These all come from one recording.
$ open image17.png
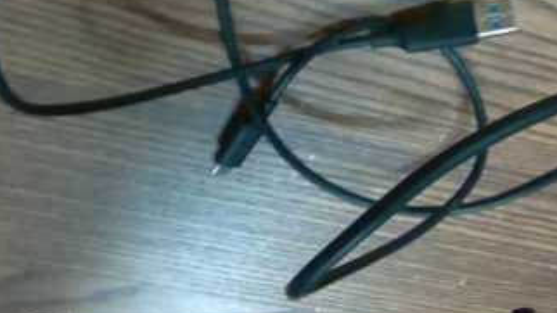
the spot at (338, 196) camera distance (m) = 0.237
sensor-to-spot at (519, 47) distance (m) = 0.212
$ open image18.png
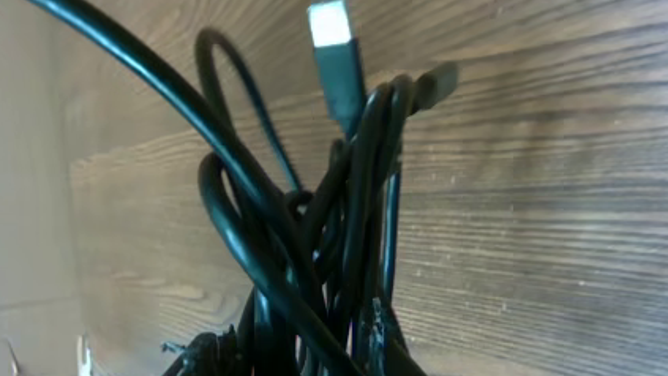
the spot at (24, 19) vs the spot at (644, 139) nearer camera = spot at (644, 139)
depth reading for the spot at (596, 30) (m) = 0.220
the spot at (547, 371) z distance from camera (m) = 0.253
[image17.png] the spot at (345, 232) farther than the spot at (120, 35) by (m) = 0.036
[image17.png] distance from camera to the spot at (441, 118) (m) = 0.224
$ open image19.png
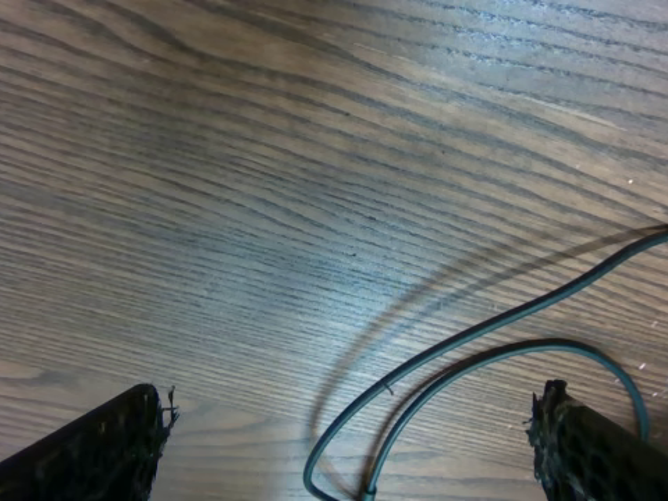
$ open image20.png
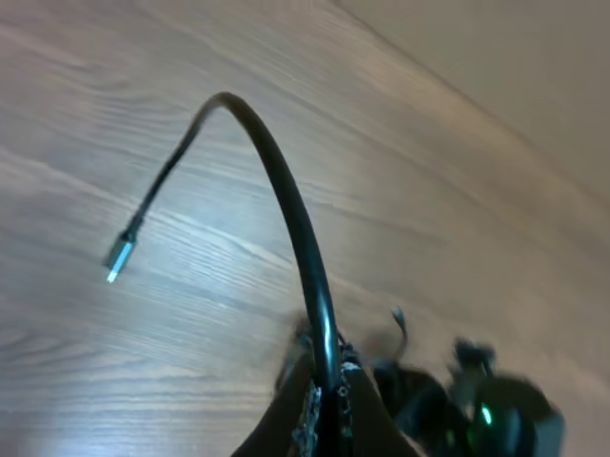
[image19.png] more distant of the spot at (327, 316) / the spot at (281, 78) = spot at (327, 316)
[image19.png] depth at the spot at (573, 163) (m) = 0.140
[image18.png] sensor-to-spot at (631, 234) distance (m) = 0.219
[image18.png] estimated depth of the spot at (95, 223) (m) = 0.768
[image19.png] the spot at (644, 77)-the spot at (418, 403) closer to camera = spot at (644, 77)
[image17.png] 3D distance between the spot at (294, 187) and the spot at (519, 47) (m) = 0.104
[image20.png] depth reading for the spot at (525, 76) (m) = 0.615
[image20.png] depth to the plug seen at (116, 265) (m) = 0.461
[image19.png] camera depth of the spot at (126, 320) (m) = 0.186
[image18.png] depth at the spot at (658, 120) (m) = 0.207
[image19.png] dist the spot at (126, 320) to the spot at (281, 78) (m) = 0.117
